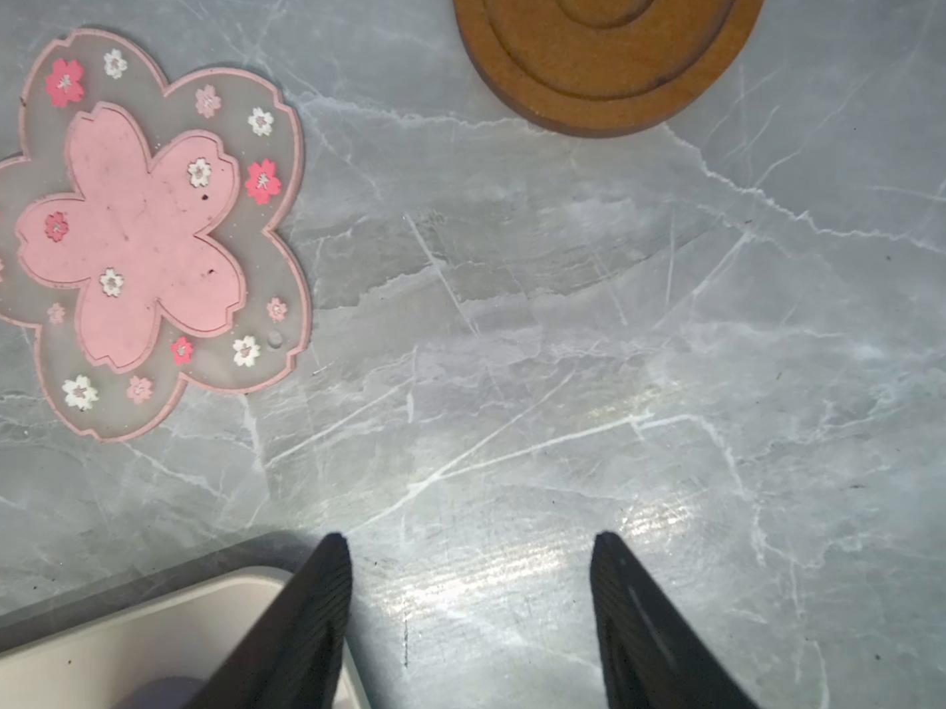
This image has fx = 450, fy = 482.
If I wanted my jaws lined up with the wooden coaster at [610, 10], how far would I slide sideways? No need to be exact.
5cm right to line up with the wooden coaster at [610, 10].
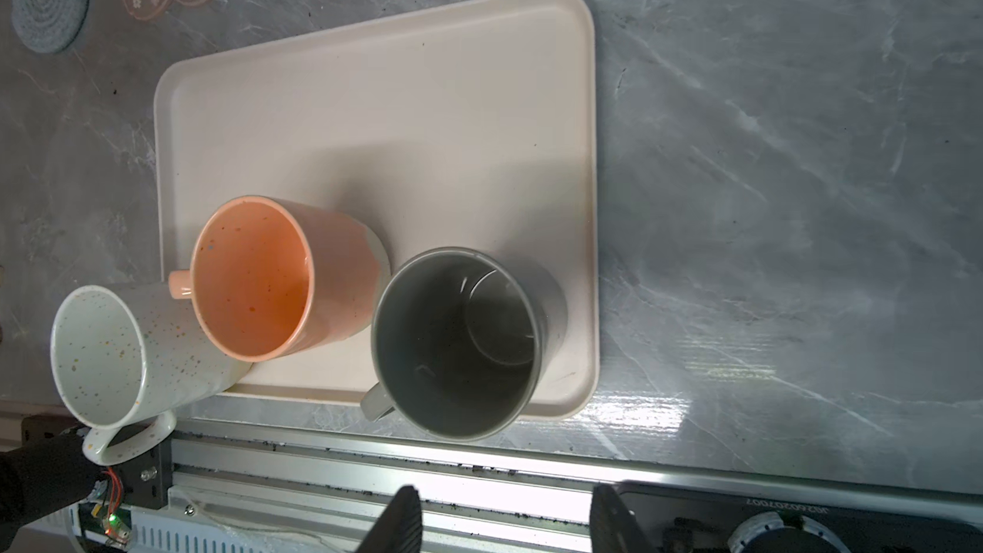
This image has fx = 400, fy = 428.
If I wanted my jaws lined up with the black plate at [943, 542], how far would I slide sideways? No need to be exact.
24cm right to line up with the black plate at [943, 542].
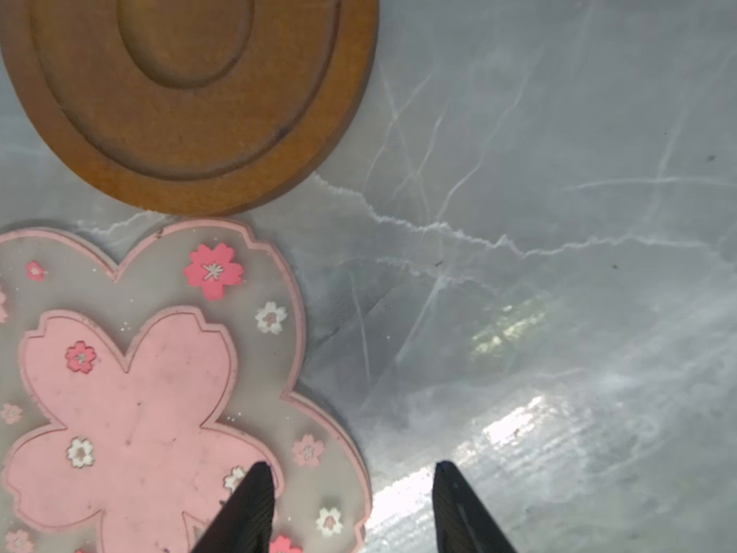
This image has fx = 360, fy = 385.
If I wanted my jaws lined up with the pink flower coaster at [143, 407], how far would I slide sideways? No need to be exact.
7cm left to line up with the pink flower coaster at [143, 407].
